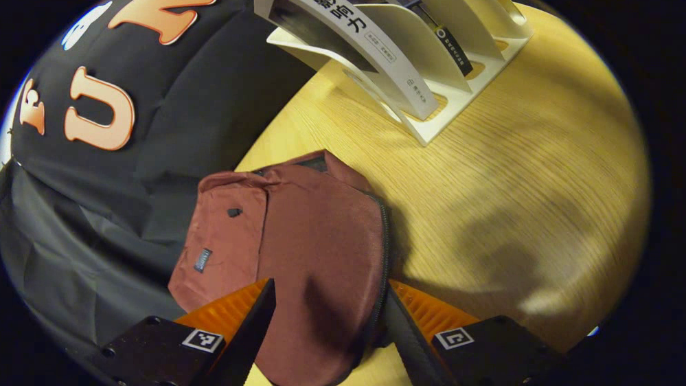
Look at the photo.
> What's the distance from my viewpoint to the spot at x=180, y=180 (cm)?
It's roughly 59.6 centimetres from the lens.
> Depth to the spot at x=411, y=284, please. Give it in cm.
The depth is 16.6 centimetres.
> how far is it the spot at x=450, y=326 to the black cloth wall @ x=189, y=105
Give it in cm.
Approximately 67.3 centimetres.
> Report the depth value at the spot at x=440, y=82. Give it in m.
Around 0.212 metres.
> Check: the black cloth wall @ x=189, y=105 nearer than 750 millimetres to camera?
Yes
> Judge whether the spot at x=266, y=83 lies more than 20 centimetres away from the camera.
Yes
